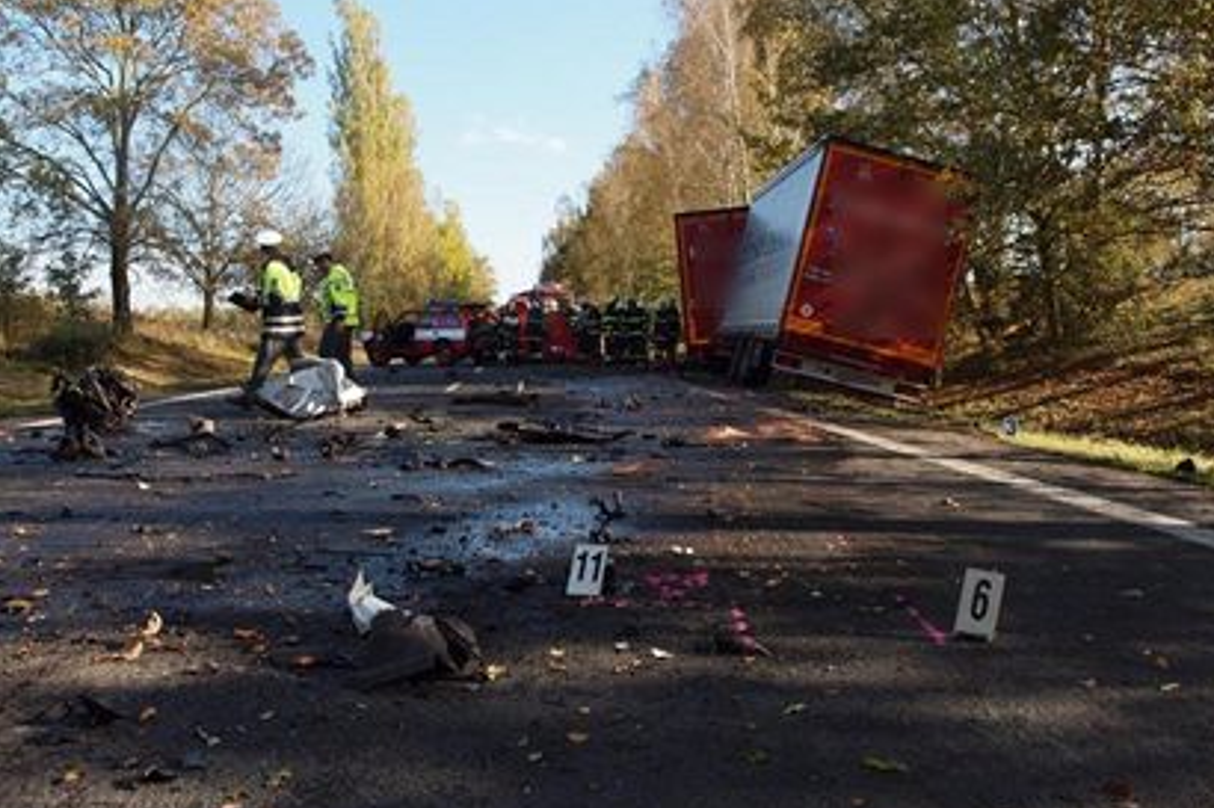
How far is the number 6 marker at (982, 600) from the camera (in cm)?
497.3
